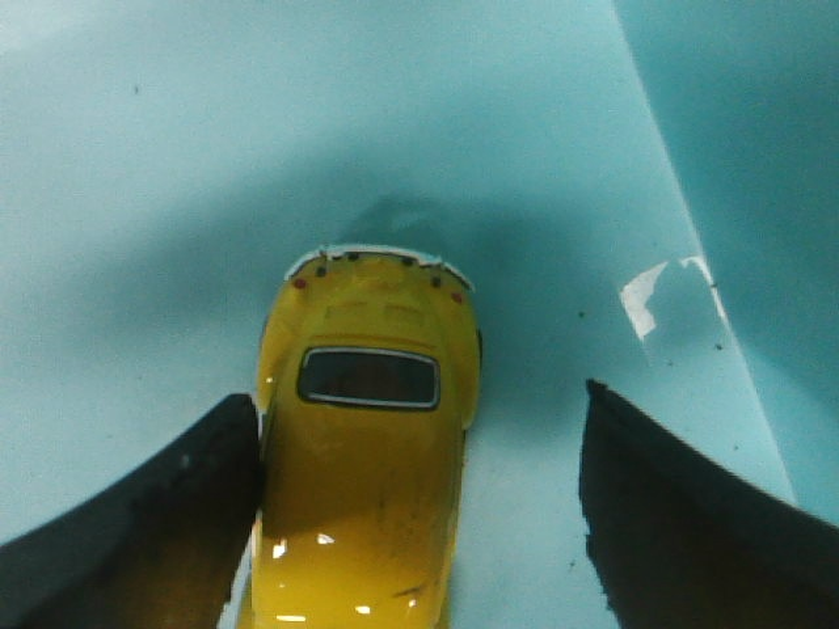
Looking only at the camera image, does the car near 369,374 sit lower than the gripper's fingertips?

no

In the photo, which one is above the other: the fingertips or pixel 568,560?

the fingertips

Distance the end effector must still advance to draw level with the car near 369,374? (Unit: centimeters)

0.7 centimeters

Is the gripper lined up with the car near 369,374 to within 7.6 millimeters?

no

